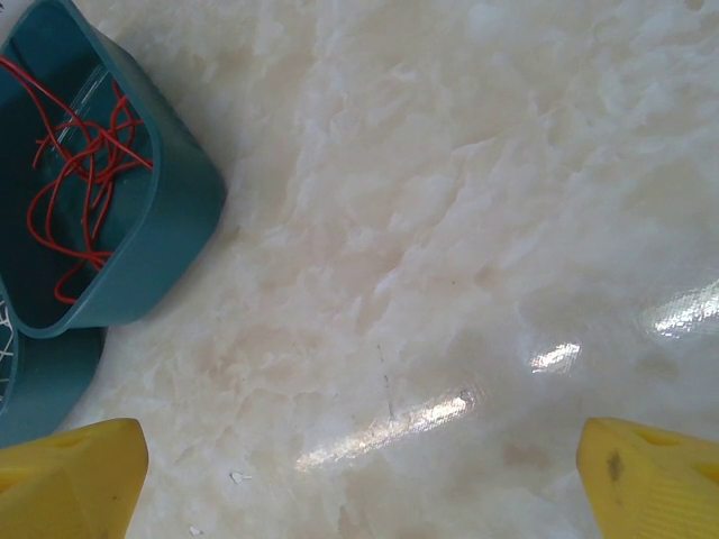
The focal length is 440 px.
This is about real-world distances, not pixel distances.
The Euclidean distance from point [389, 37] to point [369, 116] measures 4.8 cm.
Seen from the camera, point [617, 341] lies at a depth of 18.5 cm.
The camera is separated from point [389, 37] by 25.7 cm.
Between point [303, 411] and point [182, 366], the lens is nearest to point [303, 411].
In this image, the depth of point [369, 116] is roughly 25.7 cm.
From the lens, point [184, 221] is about 26.5 cm away.
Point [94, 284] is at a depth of 24.8 cm.
